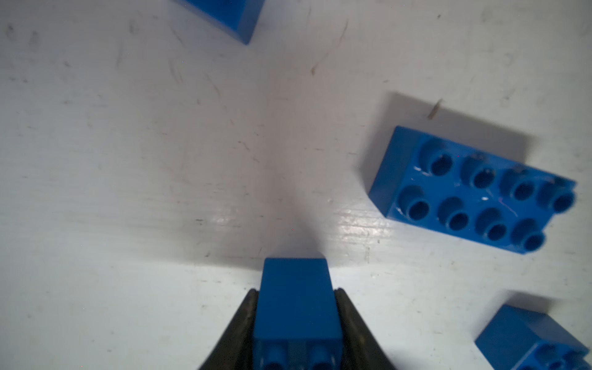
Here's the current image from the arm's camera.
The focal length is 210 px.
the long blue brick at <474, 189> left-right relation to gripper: right
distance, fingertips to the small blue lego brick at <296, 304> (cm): 1.5
